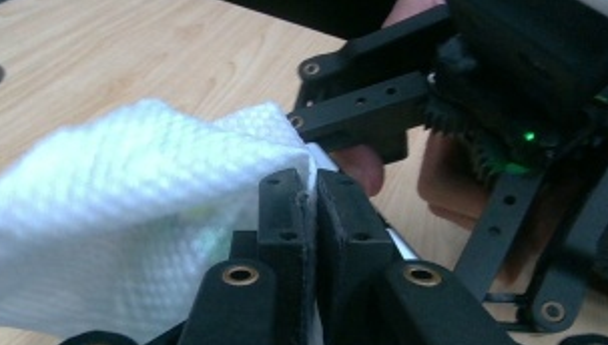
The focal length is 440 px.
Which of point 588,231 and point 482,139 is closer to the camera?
point 588,231

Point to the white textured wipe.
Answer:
(121, 223)

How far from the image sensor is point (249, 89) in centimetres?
38.1

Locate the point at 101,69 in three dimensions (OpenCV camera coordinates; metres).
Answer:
(-0.177, -0.090, 0.370)

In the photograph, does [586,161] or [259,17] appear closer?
[586,161]

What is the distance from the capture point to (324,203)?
9.3cm

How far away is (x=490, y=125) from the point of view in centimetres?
13.7

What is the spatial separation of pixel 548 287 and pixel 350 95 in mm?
82

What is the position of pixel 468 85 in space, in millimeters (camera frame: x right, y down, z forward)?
(49, -26, 136)

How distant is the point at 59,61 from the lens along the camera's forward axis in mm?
369

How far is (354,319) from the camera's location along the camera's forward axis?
7.7 cm

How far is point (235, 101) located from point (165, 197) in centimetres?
27.2

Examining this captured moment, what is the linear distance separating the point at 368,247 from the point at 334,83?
9.7 centimetres

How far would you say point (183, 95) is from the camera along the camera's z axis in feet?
1.184

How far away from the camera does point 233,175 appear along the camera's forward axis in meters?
0.112

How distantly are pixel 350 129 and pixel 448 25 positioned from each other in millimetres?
46

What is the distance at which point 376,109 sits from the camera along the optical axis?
148 millimetres

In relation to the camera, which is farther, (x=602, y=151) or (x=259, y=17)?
(x=259, y=17)
